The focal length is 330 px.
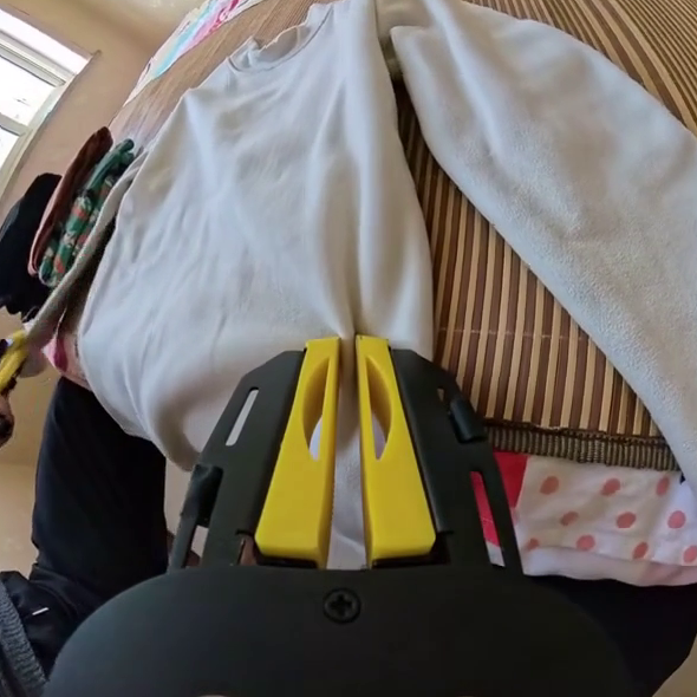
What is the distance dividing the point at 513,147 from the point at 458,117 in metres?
0.04

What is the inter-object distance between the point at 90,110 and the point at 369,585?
71.54 inches

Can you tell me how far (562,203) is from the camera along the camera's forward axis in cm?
11.4

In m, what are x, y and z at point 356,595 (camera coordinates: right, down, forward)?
(0.002, 0.041, 0.045)

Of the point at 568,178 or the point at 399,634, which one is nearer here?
the point at 399,634

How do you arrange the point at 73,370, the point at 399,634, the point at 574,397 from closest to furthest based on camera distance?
the point at 399,634
the point at 574,397
the point at 73,370

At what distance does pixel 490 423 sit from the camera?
0.415 feet

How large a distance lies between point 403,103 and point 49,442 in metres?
0.56

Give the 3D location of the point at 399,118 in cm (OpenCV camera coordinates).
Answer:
(3.4, -14.7, 18.1)

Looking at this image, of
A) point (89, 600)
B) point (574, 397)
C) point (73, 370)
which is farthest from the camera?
point (73, 370)

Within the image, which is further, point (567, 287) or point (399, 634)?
point (567, 287)

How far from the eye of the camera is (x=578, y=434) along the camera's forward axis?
0.11 meters

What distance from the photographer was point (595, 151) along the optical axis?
0.11 m

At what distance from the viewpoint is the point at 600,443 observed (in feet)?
0.33

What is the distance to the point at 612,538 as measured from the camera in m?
0.10

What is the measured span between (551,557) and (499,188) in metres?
0.17

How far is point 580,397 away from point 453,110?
151 mm

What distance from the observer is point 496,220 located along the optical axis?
0.13m

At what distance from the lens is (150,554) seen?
32.1 centimetres

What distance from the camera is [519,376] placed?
124 millimetres

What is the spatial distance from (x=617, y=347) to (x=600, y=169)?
80mm

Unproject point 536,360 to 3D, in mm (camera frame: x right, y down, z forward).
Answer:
(77, 5, 122)

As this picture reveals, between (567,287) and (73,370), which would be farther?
(73,370)
